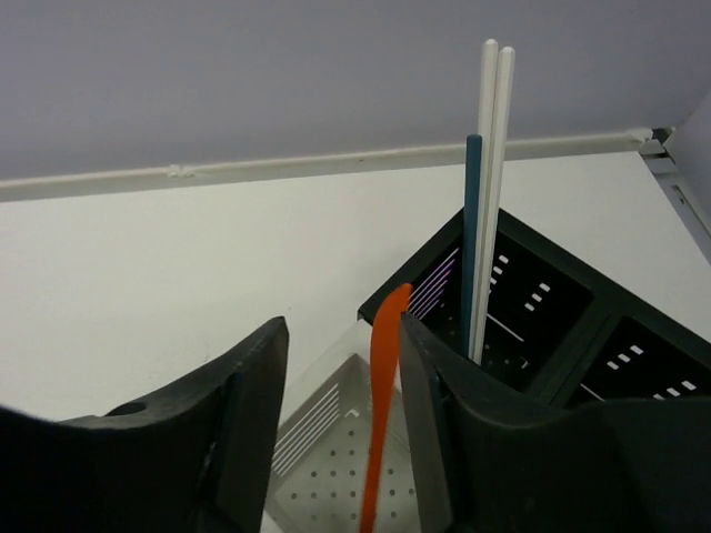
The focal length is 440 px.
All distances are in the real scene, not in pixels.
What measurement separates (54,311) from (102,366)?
0.238 ft

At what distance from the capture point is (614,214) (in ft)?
1.39

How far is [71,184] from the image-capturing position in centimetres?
45.1

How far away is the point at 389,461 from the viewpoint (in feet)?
0.94

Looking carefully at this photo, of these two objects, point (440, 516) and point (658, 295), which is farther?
point (658, 295)

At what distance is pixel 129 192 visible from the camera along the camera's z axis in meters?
0.44

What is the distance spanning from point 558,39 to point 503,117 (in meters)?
0.23

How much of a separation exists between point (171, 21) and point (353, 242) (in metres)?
0.23

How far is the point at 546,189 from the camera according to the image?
1.445 feet

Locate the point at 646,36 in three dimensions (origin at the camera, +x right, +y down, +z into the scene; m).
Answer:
(0.263, -0.213, 0.395)

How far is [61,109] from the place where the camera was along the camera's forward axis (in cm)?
40.1

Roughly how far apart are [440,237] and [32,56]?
367mm

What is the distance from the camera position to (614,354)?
245 mm

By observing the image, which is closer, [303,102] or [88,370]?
[88,370]

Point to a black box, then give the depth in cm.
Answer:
(533, 305), 26.6 cm

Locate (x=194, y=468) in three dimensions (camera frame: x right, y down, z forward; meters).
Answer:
(-0.025, 0.031, 0.068)

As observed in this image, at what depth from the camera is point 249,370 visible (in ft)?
0.33

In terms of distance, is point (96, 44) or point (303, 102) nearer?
point (96, 44)
